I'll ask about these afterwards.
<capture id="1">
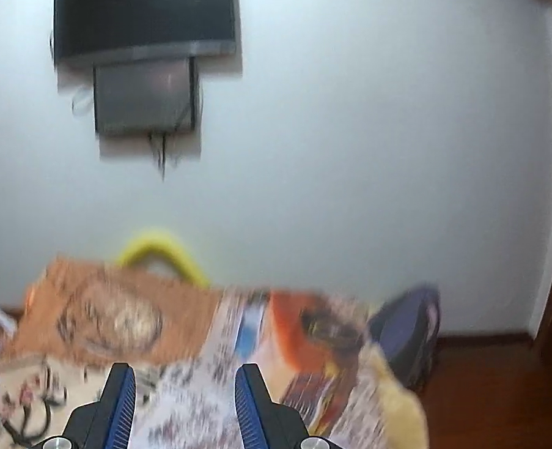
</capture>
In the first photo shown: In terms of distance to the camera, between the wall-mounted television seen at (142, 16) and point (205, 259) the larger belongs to point (205, 259).
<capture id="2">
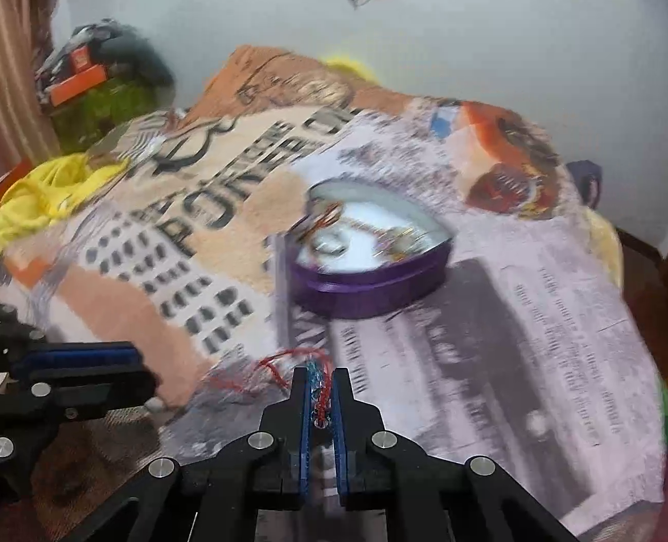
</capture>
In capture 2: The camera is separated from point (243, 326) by 0.16 m.
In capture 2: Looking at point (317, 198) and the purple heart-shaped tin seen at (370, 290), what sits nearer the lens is the purple heart-shaped tin seen at (370, 290).
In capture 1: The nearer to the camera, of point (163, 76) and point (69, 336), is point (69, 336).
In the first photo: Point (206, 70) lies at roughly 1.39 m from the camera.
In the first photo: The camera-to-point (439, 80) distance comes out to 1.48 m.
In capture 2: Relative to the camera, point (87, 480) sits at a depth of 0.07 m.
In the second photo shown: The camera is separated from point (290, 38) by 1.11 m.
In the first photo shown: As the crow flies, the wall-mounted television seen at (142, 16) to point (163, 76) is 0.27 m.
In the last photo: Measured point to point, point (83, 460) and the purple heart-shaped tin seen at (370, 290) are 0.16 m apart.
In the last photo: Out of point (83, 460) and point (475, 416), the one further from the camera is point (475, 416).
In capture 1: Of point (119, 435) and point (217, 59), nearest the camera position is point (119, 435).
